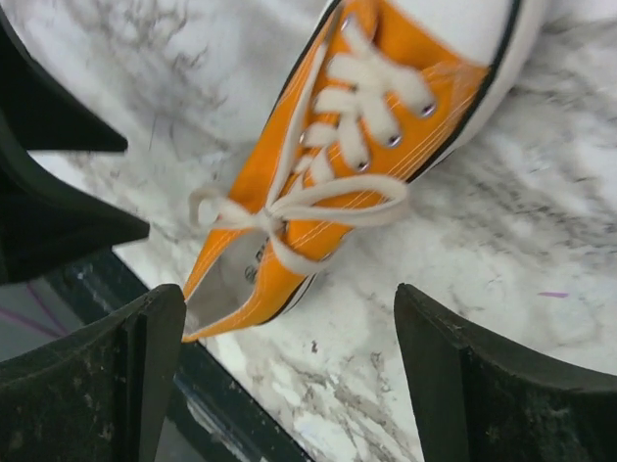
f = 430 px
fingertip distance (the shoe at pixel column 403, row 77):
9 cm
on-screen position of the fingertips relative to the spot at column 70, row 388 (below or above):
above
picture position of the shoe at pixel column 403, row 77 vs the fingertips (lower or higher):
higher
